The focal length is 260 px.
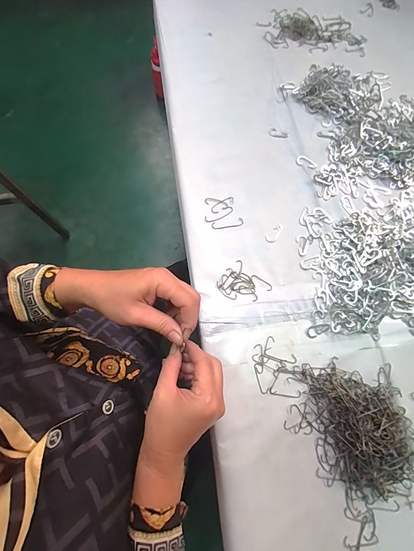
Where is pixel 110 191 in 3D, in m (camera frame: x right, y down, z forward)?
(-0.532, -0.464, 1.438)

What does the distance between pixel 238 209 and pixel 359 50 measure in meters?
0.50

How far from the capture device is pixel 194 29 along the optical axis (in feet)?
1.89

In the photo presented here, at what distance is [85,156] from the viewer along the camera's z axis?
5.012ft

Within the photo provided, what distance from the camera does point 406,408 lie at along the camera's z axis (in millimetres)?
359

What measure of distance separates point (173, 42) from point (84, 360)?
665mm

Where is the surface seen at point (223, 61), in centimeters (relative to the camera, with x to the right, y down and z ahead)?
(3.5, -46.5, 56.5)

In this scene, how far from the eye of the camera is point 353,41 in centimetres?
58.5

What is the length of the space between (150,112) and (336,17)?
1.15m

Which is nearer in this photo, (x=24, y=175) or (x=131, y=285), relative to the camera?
(x=131, y=285)

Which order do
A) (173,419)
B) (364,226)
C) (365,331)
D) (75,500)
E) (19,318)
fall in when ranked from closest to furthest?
(75,500), (173,419), (19,318), (365,331), (364,226)

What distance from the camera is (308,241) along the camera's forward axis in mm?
430

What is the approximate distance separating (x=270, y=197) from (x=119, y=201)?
3.773ft

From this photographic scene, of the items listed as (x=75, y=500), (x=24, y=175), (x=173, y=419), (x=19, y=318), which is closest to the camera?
(x=75, y=500)

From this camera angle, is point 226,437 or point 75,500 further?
point 226,437

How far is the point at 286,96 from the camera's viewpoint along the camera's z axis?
1.737 feet

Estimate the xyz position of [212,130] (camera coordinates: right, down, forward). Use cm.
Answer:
(1.1, -27.6, 49.5)

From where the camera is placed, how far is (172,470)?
24.7 centimetres

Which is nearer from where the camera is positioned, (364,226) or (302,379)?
(302,379)

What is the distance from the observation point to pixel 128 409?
0.29 metres

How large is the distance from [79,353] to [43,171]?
1522mm

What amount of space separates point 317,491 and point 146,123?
5.649ft

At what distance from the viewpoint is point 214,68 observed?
55.3 cm
